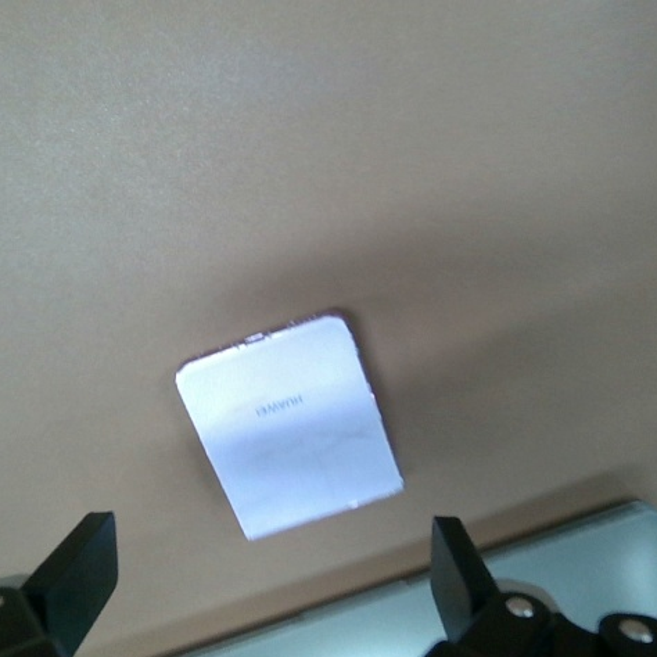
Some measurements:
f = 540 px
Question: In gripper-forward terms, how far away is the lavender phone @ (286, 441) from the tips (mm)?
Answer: Approx. 64 millimeters

